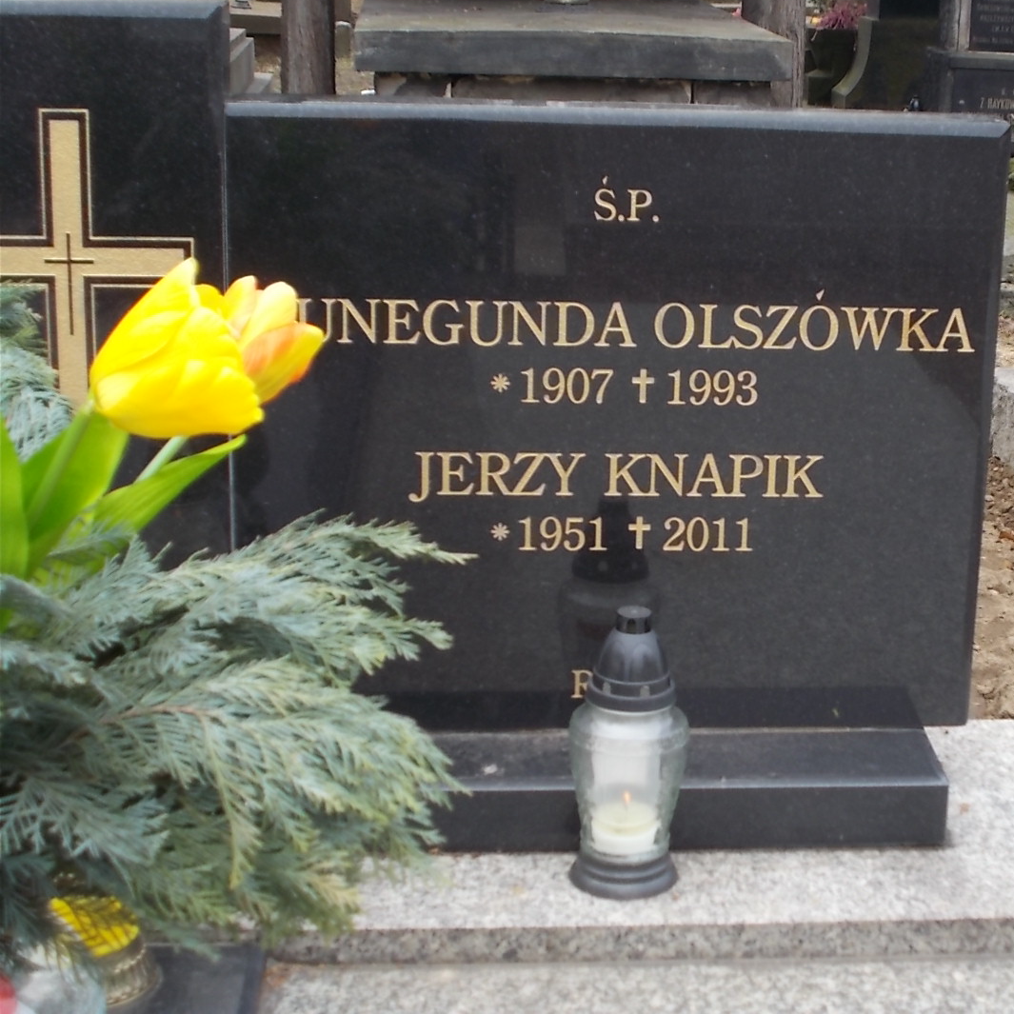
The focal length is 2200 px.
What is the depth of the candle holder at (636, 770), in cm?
211.3
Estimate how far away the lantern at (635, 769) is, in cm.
211.3
